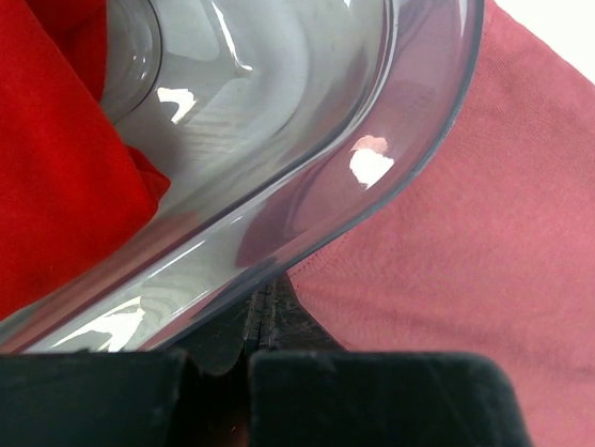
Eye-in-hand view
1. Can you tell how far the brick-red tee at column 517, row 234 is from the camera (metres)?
0.173m
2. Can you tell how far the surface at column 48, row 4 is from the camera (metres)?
0.118m
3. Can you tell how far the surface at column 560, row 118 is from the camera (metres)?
0.161m
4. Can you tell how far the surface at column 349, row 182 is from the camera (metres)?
0.087m
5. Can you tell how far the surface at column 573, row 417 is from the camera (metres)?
0.187m
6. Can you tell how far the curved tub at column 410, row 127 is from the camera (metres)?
0.083m
